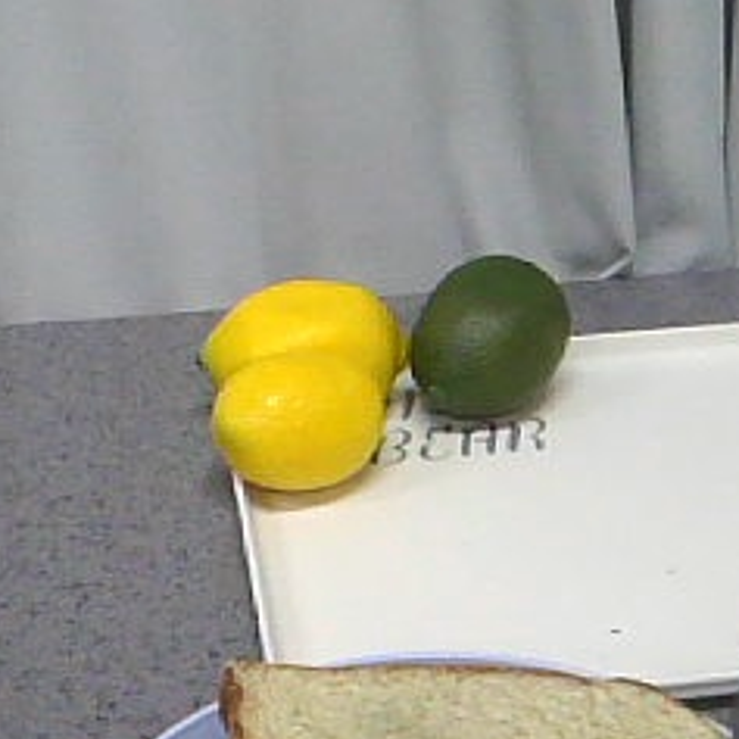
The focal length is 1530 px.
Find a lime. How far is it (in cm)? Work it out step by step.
Pixel: (494, 328)
Edges: (452, 413), (528, 262)
Apparent size = sqrt((528 - 452)^2 + (413 - 262)^2) = 169 px
Real size ≈ 7.5 cm
Distance = focal length * real size / apparent size = 1530 * 7.5 / 169 = 67.9 cm
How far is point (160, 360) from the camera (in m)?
0.75
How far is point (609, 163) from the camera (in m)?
0.79
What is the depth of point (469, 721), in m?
0.42
